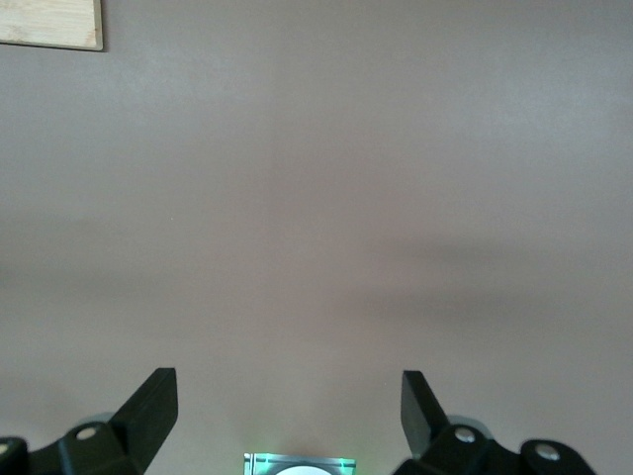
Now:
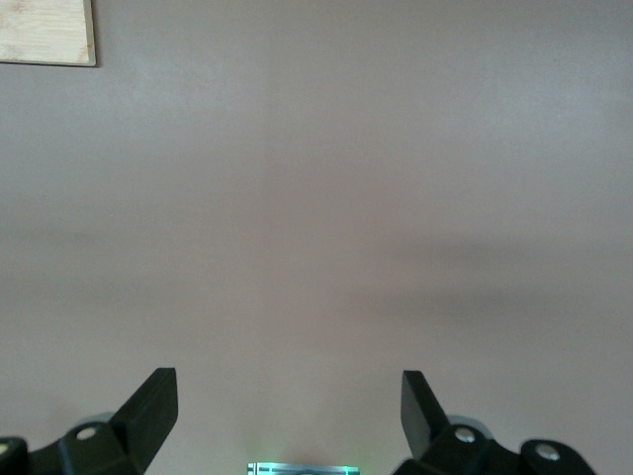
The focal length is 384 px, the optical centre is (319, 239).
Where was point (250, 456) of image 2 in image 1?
[247, 447]
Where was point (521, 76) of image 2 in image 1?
[529, 75]
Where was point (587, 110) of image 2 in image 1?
[592, 111]
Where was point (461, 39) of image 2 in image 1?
[471, 36]
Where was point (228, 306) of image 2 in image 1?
[230, 297]
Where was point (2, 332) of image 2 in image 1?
[0, 318]
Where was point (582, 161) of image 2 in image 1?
[585, 162]
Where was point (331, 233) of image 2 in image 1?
[336, 226]
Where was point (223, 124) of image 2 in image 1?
[230, 113]
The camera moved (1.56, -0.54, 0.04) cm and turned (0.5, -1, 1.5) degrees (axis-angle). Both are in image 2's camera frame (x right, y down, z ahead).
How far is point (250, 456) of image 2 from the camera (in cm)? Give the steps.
In image 1: (247, 447)
Lens distortion: small
Without the rotation = (247, 447) rotated by (-0.5, 1, -1.5) degrees = (259, 452)
Shift in x = 259 - 250 = 9 px, too small to triangulate
Estimated depth ≈ 65.9 cm
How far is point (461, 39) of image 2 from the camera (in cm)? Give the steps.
In image 1: (471, 36)
Lens distortion: small
Without the rotation = (471, 36) rotated by (-0.5, 1, -1.5) degrees = (473, 35)
Shift in x = 473 - 461 = 12 px
Pixels from centre = 473 - 319 = 154 px
Depth = (focal length · move right - pixels from centre · move ahead) / shift = (384 · 1.56 - 154 · 0.04) / 12 = (599.04 - 6.16) / 12 = 592.88 / 12 = 49.4 cm
